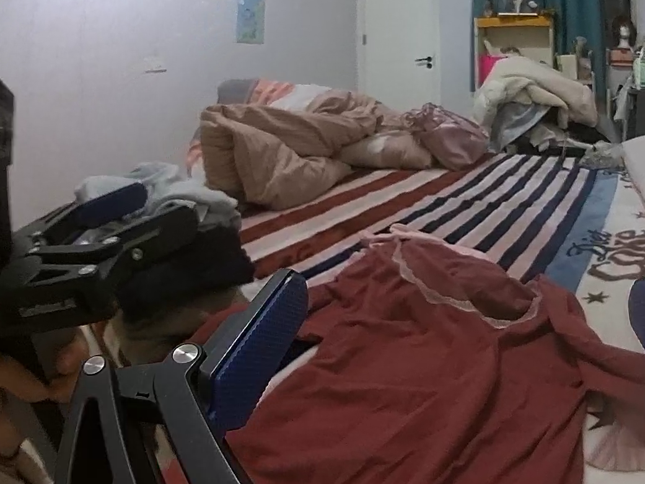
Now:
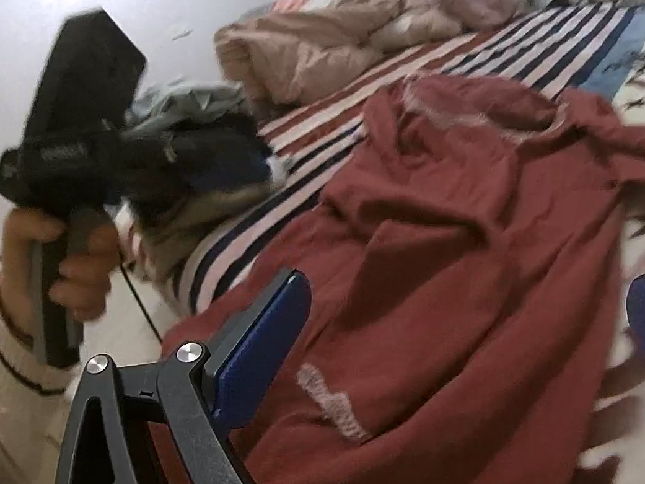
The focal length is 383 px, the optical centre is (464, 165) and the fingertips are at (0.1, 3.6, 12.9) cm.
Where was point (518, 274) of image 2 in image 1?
[507, 455]
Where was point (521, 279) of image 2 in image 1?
[508, 458]
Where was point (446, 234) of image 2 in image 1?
[436, 410]
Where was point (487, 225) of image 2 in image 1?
[475, 411]
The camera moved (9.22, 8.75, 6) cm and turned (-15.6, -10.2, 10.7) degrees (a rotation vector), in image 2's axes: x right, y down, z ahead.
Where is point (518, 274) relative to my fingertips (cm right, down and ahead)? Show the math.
Match in image 1: (507, 455)
Lens distortion: too large to triangulate
Depth ≈ 24.1 cm
Right of the camera ≈ 3.5 cm
Down from the camera ≈ 7.1 cm
Offset = (right, down, depth) - fingertips = (3.5, 7.1, 24.1) - (0.1, 3.6, 12.9) = (3.4, 3.5, 11.2) cm
Is that point where the fingertips would close? no
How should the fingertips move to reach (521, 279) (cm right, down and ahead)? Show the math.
Match in image 1: (508, 458)
Lens distortion: too large to triangulate
Depth ≈ 23.7 cm
Right of the camera ≈ 3.6 cm
Down from the camera ≈ 7.3 cm
Offset = (right, down, depth) - fingertips = (3.6, 7.3, 23.7) - (0.1, 3.6, 12.9) = (3.5, 3.7, 10.8) cm
Is that point where the fingertips would close? no
